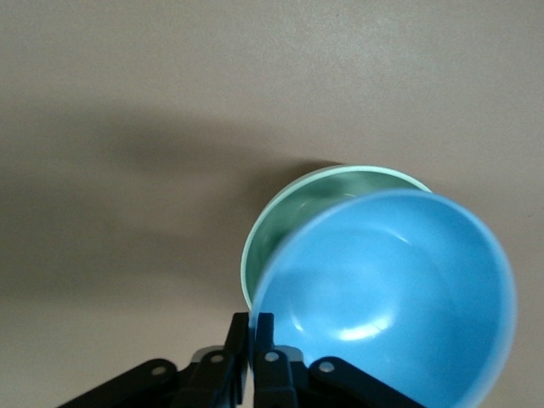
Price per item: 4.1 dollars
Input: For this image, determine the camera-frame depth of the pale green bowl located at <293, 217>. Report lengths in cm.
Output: About 22.7 cm.
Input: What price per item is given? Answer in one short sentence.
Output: The price given is 4.1 dollars per item.
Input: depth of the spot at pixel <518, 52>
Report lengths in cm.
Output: About 21.2 cm.
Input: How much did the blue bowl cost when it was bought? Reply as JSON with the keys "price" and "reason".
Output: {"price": null, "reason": "The photo doesn't show what the bowl cost, so I can't tell."}
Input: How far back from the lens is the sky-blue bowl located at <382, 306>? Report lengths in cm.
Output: About 19.0 cm.
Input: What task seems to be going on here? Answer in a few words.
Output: Stacking or moving bowls.
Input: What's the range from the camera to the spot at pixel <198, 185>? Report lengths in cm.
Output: About 23.0 cm.
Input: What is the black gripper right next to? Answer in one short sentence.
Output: The black gripper is at the edge of the blue bowl.
